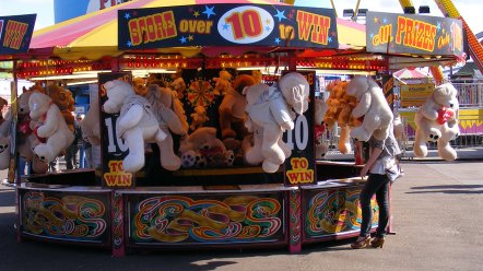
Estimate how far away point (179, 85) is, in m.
10.141
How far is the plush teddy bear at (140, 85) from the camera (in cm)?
880.1
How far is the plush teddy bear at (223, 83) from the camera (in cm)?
1011.7
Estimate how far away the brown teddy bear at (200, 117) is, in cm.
1001.6
